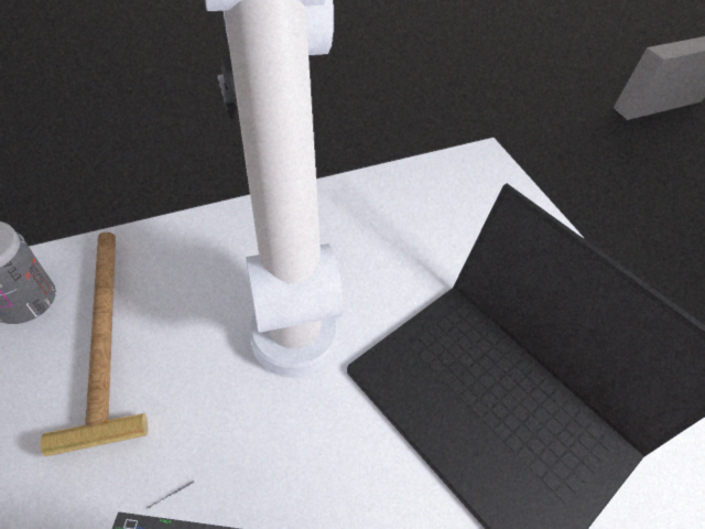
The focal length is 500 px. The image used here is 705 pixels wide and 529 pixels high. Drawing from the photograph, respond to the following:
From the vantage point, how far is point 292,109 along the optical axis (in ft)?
1.516

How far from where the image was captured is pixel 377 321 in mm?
734

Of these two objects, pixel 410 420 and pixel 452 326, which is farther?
pixel 452 326

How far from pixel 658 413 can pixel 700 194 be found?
175.0cm

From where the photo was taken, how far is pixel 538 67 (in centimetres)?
244.7

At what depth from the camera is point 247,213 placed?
0.845 m

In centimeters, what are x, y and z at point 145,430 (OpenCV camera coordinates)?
(-24.7, 19.8, 60.3)

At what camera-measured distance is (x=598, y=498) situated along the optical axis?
592mm

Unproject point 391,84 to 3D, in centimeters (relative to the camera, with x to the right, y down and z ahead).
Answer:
(17.6, -80.9, 226.6)

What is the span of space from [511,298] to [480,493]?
0.824 feet

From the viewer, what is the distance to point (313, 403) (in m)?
0.650

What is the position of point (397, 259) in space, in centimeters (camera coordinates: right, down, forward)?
(7.1, -0.8, 80.7)

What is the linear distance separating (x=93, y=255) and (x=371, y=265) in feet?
1.401

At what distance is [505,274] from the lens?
0.679m

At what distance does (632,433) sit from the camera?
626 mm

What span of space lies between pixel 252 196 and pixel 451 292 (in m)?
0.364

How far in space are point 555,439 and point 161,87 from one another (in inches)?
81.40

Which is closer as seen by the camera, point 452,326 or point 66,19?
point 452,326

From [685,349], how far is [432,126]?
1.702 metres

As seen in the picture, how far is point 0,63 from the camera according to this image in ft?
7.034

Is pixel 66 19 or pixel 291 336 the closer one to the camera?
pixel 291 336
